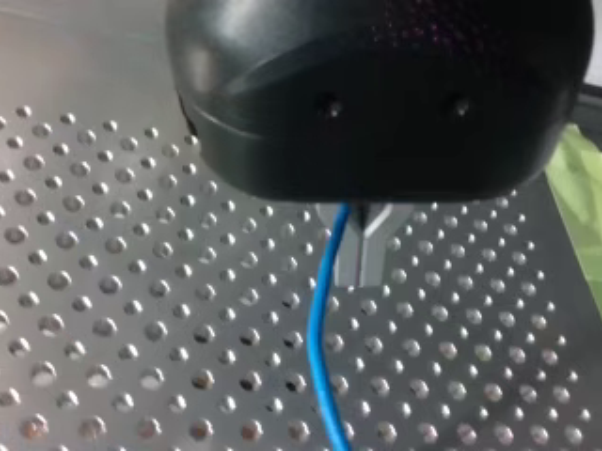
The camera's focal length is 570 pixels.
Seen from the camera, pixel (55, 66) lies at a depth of 31 centimeters.
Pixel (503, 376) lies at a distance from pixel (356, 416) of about 8 centimeters.
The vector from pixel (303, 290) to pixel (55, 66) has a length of 18 centimeters.
